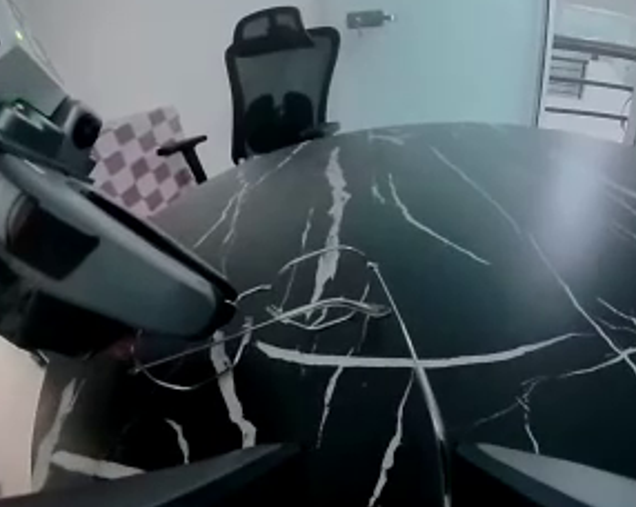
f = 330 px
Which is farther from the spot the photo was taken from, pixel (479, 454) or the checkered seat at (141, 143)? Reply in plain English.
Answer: the checkered seat at (141, 143)
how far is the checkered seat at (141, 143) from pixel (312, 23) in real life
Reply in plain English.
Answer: Close to 0.96 meters.
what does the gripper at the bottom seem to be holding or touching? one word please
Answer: wire
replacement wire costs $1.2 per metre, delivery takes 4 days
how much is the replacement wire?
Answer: $1.2 per metre
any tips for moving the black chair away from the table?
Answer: hold it firmly by the backrest and roll or slide it back slowly so the armrests don't bump the table.
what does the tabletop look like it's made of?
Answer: black marble or a marble-look surface
